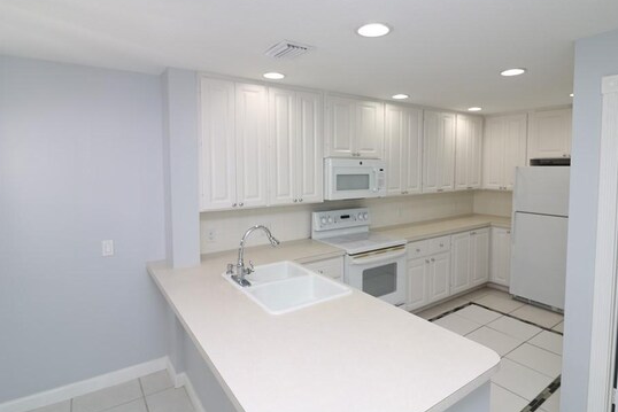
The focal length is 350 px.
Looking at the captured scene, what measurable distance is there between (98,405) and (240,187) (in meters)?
1.82

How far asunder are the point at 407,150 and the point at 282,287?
7.88 ft

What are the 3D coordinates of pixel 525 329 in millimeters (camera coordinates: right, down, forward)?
(2176, 1240, 3385)

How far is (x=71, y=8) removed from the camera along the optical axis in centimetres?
158

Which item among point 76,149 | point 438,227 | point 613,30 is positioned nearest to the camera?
point 613,30

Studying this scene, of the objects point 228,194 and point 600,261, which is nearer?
point 600,261

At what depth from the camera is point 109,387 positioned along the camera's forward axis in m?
2.77

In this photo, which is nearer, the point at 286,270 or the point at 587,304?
the point at 587,304

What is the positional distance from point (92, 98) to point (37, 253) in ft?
3.72

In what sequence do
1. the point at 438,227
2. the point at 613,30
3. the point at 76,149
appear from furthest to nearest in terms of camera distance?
the point at 438,227, the point at 76,149, the point at 613,30

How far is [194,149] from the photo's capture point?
261 cm

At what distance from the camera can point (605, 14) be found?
1477 millimetres

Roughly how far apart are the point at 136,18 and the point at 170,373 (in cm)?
255

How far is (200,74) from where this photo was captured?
261 centimetres

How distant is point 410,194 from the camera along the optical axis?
404 cm

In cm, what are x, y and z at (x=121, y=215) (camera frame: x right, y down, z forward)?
(-141, 6, 272)

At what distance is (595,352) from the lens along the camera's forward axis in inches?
72.1

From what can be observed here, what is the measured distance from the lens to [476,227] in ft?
14.0

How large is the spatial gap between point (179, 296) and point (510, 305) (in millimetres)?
3688

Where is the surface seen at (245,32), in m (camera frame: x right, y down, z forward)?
(-0.33, -0.92, 1.81)

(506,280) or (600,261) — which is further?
(506,280)

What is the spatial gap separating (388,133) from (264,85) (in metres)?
1.55

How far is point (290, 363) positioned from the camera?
1360mm
